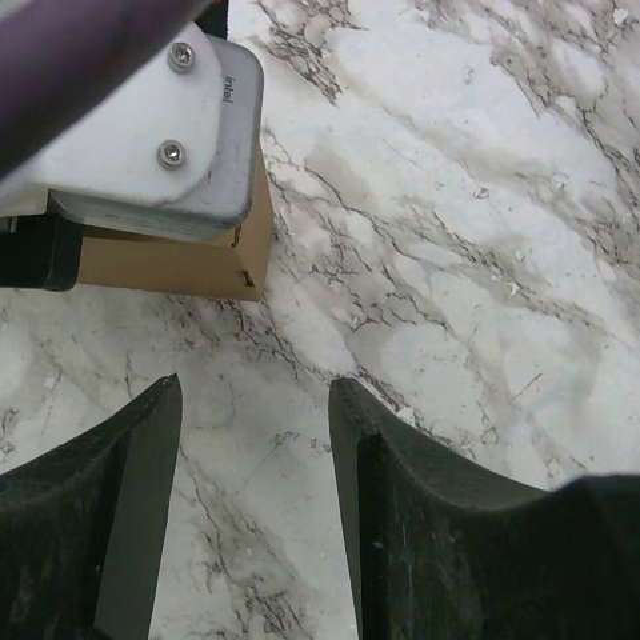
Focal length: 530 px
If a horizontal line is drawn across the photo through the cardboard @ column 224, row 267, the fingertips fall below it.
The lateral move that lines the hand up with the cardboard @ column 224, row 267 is 1.6 centimetres to the left.
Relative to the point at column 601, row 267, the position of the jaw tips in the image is lower.
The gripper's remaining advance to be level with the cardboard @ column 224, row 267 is 9.0 centimetres.
